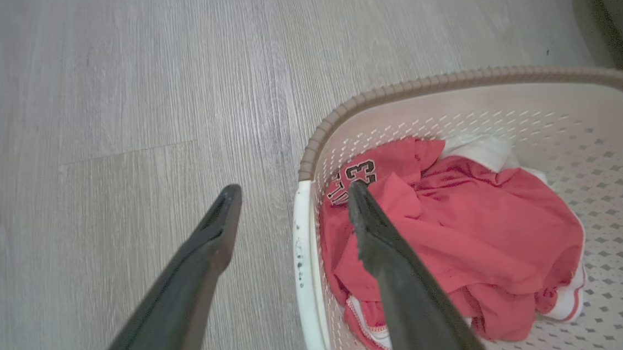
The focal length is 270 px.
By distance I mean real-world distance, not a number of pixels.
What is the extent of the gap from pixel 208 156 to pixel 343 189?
0.174m

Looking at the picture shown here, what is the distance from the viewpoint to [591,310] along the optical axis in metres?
0.239

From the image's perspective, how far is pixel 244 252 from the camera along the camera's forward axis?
12.27 inches

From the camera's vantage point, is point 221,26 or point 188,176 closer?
point 188,176

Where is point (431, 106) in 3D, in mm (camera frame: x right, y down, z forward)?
(101, -58, 224)

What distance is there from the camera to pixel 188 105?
34.0cm

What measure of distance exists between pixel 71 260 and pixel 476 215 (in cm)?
44.2

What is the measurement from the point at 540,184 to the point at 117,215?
0.465 m

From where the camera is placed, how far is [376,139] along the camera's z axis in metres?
0.256

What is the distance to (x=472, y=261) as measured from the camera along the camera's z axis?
0.239 metres

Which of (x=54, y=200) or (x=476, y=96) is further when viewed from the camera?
(x=54, y=200)

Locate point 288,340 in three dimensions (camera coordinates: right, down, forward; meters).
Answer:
(-0.025, 0.179, 0.299)

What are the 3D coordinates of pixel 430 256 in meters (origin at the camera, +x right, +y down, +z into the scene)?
(0.105, 0.072, 0.245)

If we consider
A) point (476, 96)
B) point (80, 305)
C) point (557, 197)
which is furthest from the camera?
point (80, 305)

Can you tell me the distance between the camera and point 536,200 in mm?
264

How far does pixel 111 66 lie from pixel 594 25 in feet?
2.304

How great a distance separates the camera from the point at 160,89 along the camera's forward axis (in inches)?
13.49

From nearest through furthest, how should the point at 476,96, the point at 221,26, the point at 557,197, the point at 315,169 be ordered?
the point at 315,169
the point at 476,96
the point at 557,197
the point at 221,26

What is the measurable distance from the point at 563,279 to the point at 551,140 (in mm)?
133

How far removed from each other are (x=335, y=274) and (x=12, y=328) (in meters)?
0.385

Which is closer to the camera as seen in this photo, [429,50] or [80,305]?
[80,305]

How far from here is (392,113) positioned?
218 mm

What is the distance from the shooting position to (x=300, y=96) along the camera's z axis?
1.132 feet
